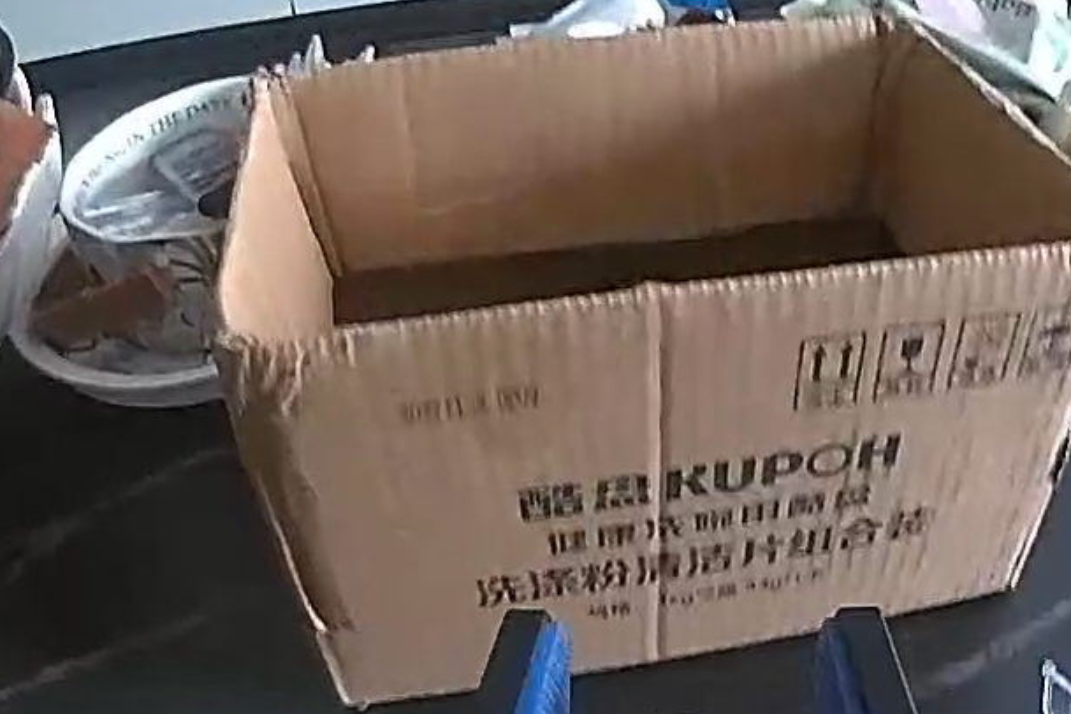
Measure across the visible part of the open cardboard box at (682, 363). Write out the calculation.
Physical size ≈ 20.7 cm
Edges: (632, 35), (726, 649)
Apparent size = sqrt((726 - 632)^2 + (649 - 35)^2) = 621 px
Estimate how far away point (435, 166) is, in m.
0.360
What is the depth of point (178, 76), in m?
1.353
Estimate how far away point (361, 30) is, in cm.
137.0
